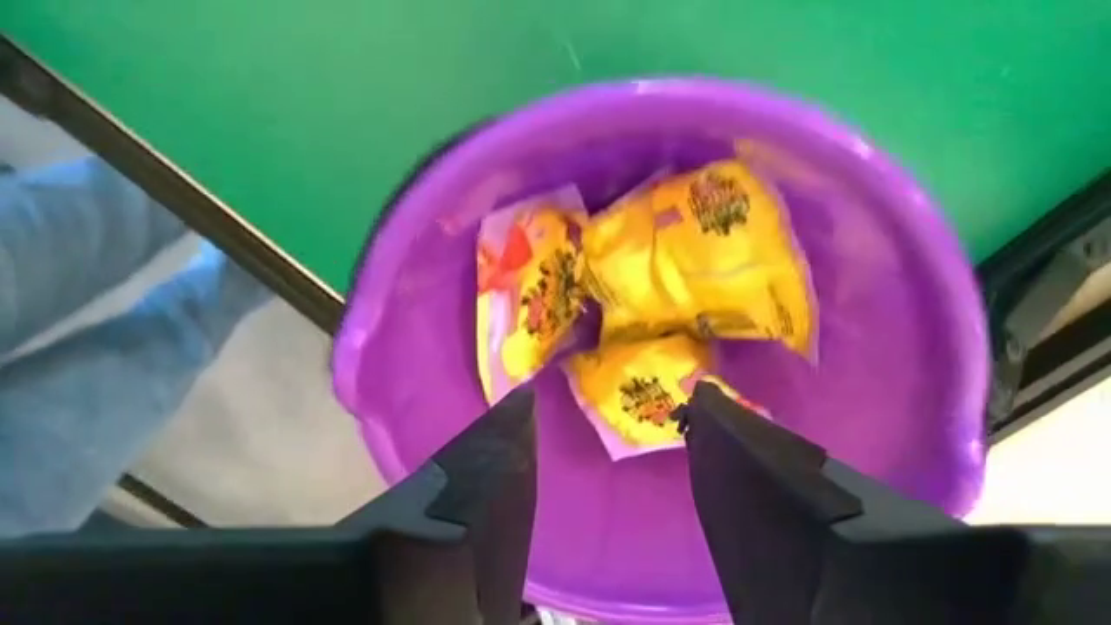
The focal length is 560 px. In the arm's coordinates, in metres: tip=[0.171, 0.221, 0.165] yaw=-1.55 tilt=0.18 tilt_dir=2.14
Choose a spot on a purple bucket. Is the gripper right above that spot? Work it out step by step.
Purple bucket: at (903, 297)
Going straight down, the gripper lands at: (644, 218)
Gap right in the image: about 0.070 m
Gap up in the image: about 0.005 m, ignoring height (the point only appears below the landing spot because of the viewpoint)
Image right, in the arm's axes = (cos(yaw), sin(yaw)) = (cos(-1.55), sin(-1.55)) = (0.021, -1.000)
Image up, in the arm's axes = (-sin(yaw), cos(yaw)) = (1.000, 0.021)
Move = gap right * image right + gap up * image up = 0.070 * (0.021, -1.000) + 0.005 * (1.000, 0.021) = (0.006, -0.070) m
Target = tip + move = (0.171, 0.221) + (0.006, -0.070) = (0.177, 0.151) m
Distance to move = sqrt(0.006^2 + (-0.070)^2) = 0.070 m
Lined up (within 0.02 m)? 0.070 >= 0.02, so no
